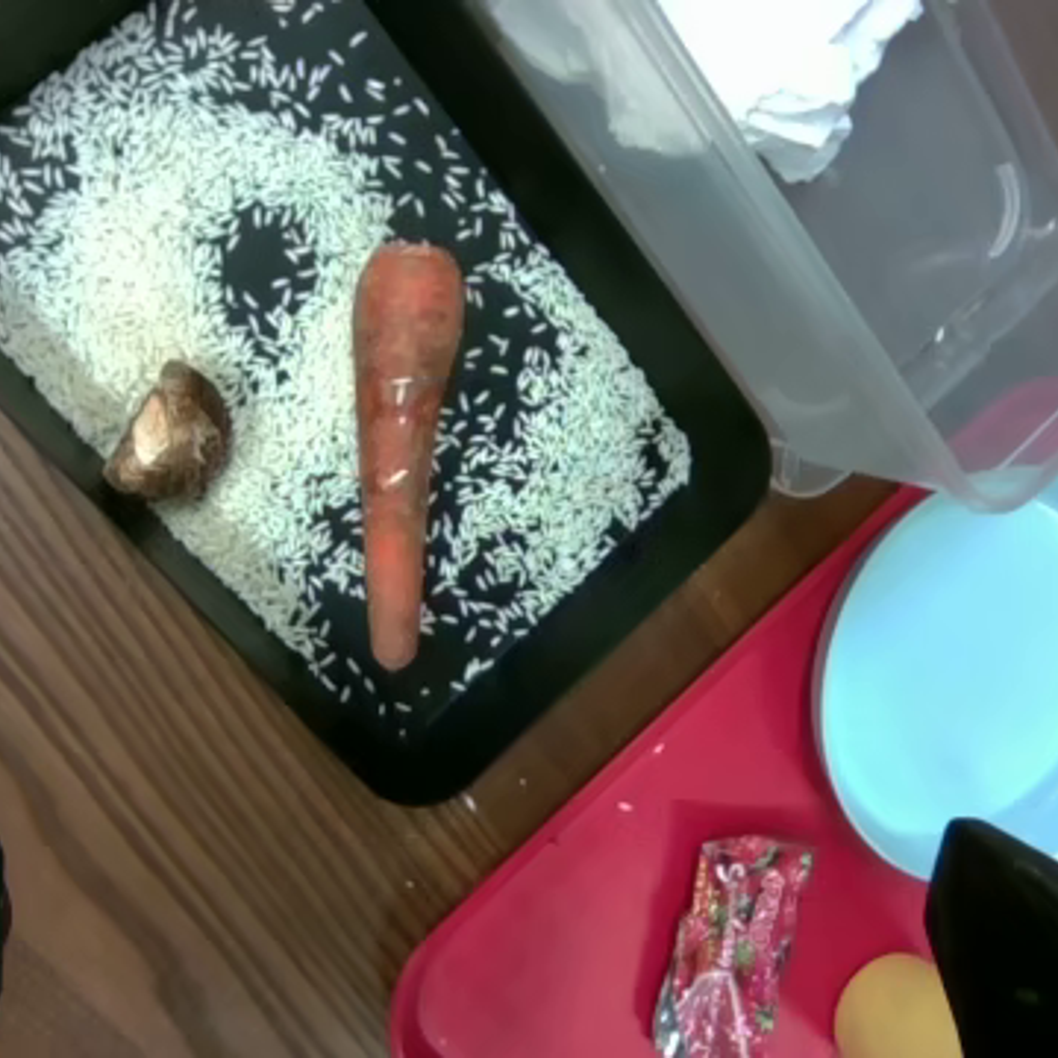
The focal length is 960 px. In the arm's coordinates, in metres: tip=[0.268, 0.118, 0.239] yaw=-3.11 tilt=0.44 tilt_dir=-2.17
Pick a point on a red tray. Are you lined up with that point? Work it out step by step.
Red tray: at (527, 980)
Going straight down, the gripper lands at: (278, 556)
Gap right in the image: about 0.095 m
Gap up in the image: about -0.176 m
Image right, in the arm's axes = (cos(yaw), sin(yaw)) = (cos(-3.11), sin(-3.11)) = (-1.000, -0.032)
Image up, in the arm's axes = (-sin(yaw), cos(yaw)) = (0.032, -1.000)
Move = gap right * image right + gap up * image up = 0.095 * (-1.000, -0.032) + (-0.176) * (0.032, -1.000) = (-0.101, 0.173) m
Goal = tip + move = (0.268, 0.118) + (-0.101, 0.173) = (0.167, 0.291) m
Length of the move = sqrt((-0.101)^2 + 0.173^2) = 0.200 m
Lined up (within 0.02 m)? 0.200 >= 0.02, so no
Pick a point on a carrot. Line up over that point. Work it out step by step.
Carrot: at (409, 298)
Going straight down, the gripper lands at: (278, 556)
Gap right in the image: about 0.039 m
Gap up in the image: about 0.085 m
Image right, in the arm's axes = (cos(yaw), sin(yaw)) = (cos(-3.11), sin(-3.11)) = (-1.000, -0.032)
Image up, in the arm's axes = (-sin(yaw), cos(yaw)) = (0.032, -1.000)
Move = gap right * image right + gap up * image up = 0.039 * (-1.000, -0.032) + 0.085 * (0.032, -1.000) = (-0.036, -0.086) m
Goal = tip + move = (0.268, 0.118) + (-0.036, -0.086) = (0.232, 0.032) m
Length of the move = sqrt((-0.036)^2 + (-0.086)^2) = 0.093 m
Lined up already (within 0.02 m)? 0.093 >= 0.02, so no
